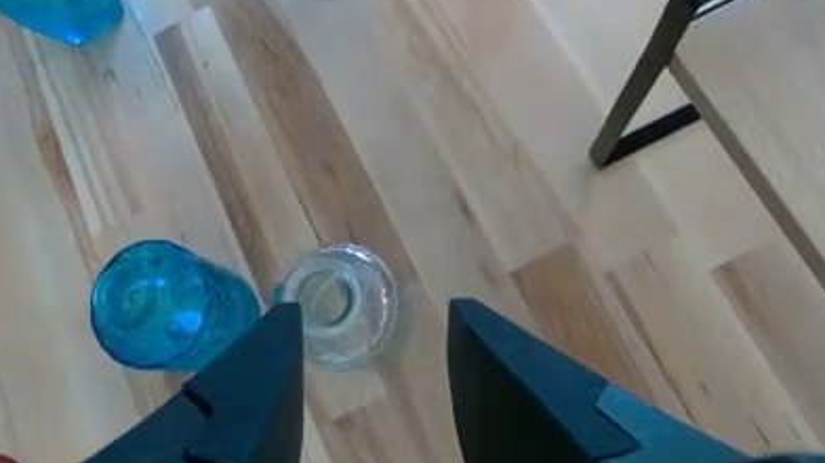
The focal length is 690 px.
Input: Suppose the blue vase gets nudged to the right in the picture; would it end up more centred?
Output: Yes.
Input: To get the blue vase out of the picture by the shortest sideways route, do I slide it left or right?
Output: Left.
